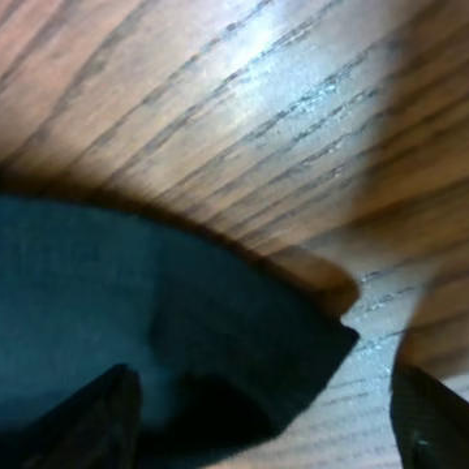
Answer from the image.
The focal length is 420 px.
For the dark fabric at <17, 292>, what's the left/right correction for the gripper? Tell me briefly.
I'd say 5.9 cm left.
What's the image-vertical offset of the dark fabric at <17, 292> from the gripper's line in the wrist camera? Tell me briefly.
A correction of 1.6 cm up.
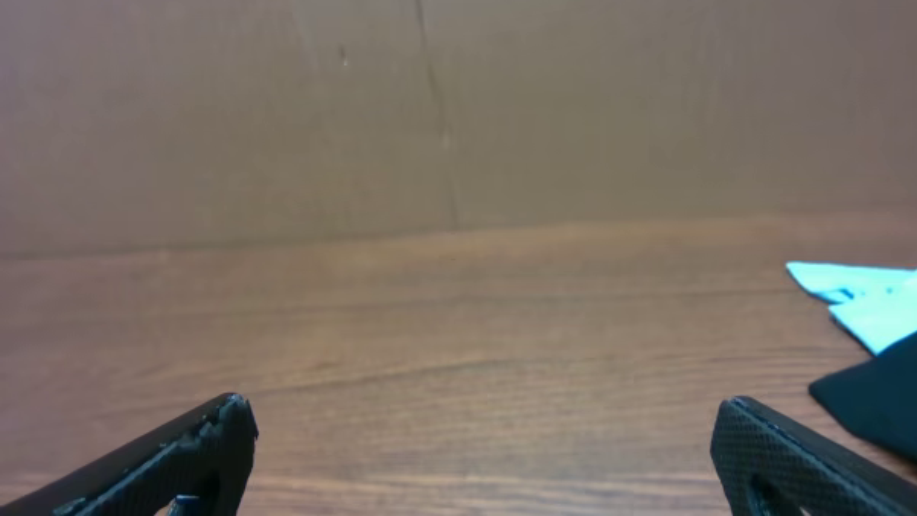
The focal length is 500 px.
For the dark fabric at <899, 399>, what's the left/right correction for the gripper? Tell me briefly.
I'd say 30.0 cm right.
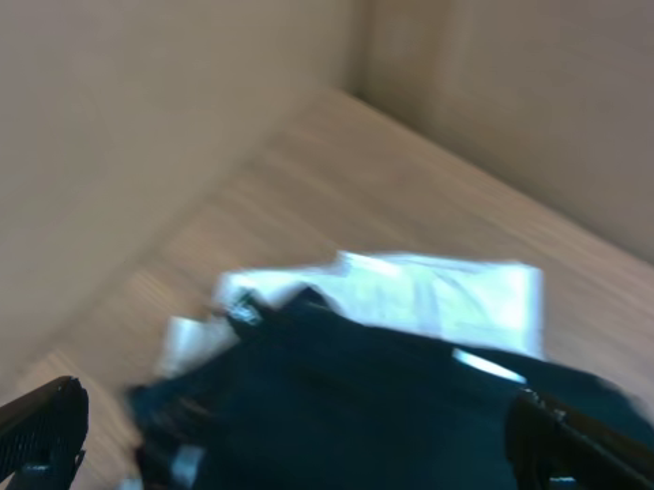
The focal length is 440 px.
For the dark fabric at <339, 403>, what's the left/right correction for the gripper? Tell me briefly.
I'd say 2.4 cm right.
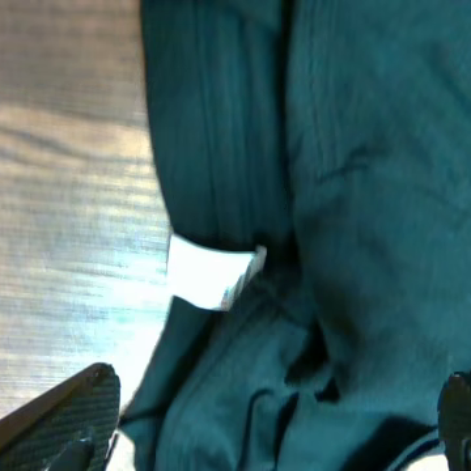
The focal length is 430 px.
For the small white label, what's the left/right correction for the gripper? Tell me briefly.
I'd say 2.6 cm left.
